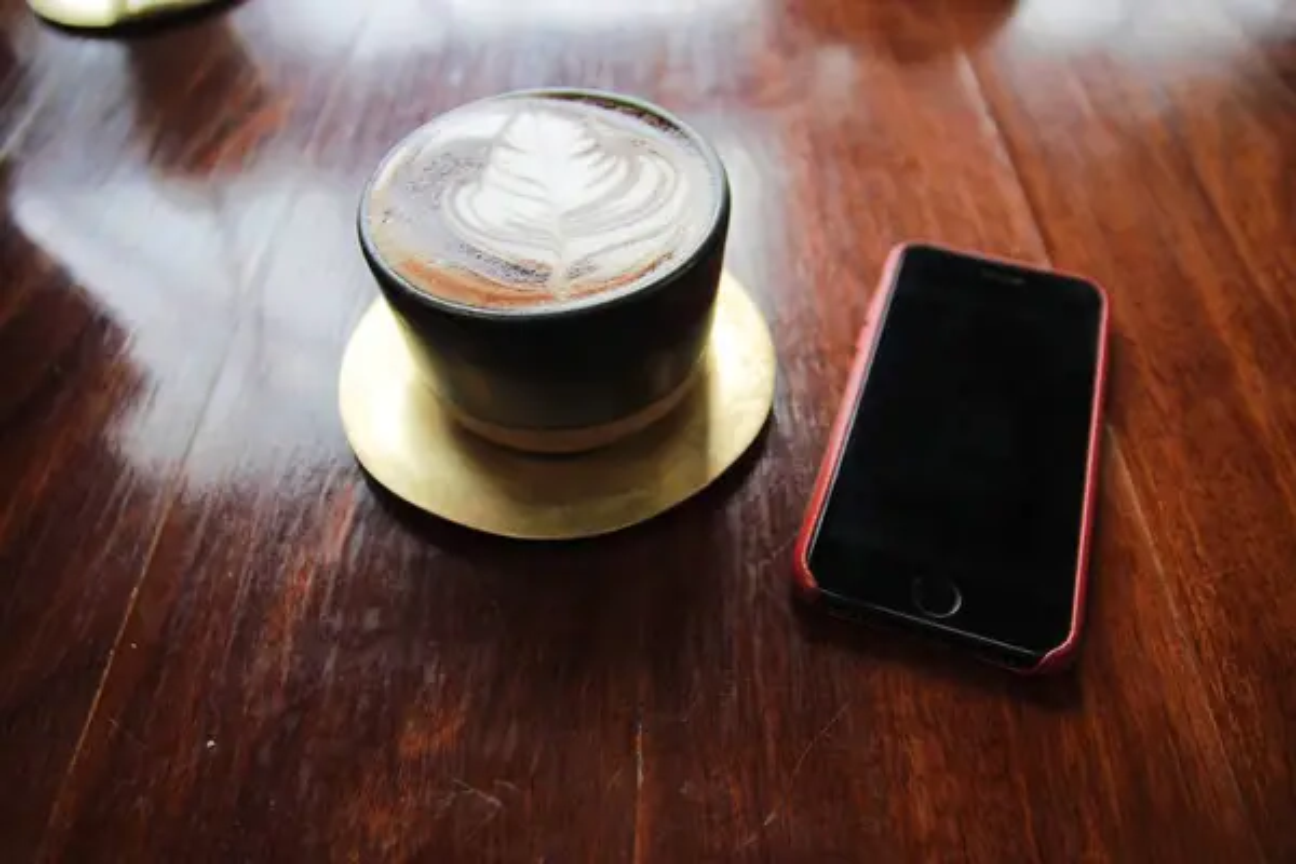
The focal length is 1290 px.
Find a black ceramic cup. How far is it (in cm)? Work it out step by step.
Location: (562, 340)
Endpoints: (411, 353), (718, 284)
Size in the image = sqrt((718 - 411)^2 + (353 - 284)^2) = 315 px
Real size ≈ 8.6 cm
Distance from the camera = focal length * real size / size in the image = 1290 * 8.6 / 315 = 35.2 cm
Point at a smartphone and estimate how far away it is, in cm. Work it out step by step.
Location: (964, 456)
Endpoints: (942, 638), (990, 258)
Size in the image = sqrt((990 - 942)^2 + (638 - 258)^2) = 383 px
Real size ≈ 11.6 cm
Distance from the camera = focal length * real size / size in the image = 1290 * 11.6 / 383 = 39.1 cm
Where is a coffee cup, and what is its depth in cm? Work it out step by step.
Location: (549, 262)
Endpoints: (450, 115), (657, 417)
Size in the image = sqrt((657 - 450)^2 + (417 - 115)^2) = 366 px
Real size ≈ 10.3 cm
Distance from the camera = focal length * real size / size in the image = 1290 * 10.3 / 366 = 36.3 cm
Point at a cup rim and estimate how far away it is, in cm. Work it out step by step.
Location: (577, 303)
Endpoints: (366, 260), (729, 186)
Size in the image = sqrt((729 - 366)^2 + (260 - 186)^2) = 370 px
Real size ≈ 10.0 cm
Distance from the camera = focal length * real size / size in the image = 1290 * 10.0 / 370 = 34.9 cm
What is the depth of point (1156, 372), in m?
0.421
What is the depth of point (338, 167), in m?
0.497
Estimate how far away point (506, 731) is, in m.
0.346
